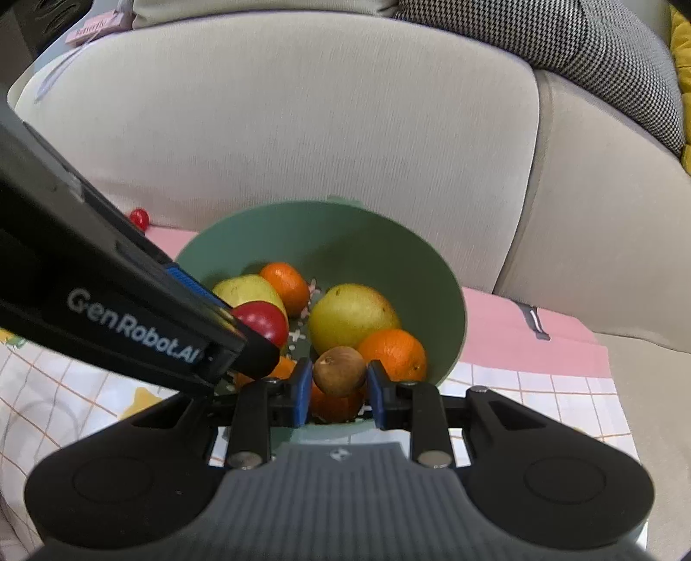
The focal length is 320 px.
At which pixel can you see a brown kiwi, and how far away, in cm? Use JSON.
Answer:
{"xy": [339, 371], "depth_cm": 13.8}

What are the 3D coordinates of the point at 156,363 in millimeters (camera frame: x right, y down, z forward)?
(-40, 16, 62)

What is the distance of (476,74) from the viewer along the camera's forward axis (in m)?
0.277

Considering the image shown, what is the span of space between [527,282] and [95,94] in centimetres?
66.8

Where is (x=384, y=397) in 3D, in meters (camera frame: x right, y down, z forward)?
(0.015, 0.034, 0.101)

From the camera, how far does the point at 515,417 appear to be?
0.231 feet

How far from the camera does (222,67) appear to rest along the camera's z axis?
294mm

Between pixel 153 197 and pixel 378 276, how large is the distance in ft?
1.019

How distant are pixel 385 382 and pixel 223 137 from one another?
33.3 centimetres

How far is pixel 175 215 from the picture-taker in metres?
0.370

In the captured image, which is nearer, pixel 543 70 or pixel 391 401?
pixel 391 401

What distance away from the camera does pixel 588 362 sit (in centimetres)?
26.9

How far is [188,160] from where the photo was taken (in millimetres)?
337

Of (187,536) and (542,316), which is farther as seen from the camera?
(542,316)

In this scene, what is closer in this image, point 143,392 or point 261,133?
point 143,392

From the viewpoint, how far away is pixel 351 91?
0.294m

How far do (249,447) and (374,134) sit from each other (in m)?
0.321

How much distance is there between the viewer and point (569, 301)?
0.350 m
